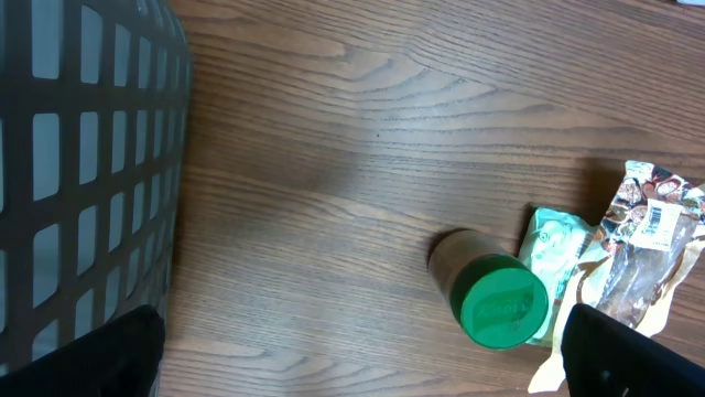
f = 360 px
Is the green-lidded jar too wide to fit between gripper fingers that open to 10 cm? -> no
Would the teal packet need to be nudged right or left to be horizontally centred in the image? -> left
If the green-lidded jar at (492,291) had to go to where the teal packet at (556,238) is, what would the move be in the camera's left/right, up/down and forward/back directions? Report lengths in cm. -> 7.9 cm right, 3.1 cm up, 5.8 cm forward
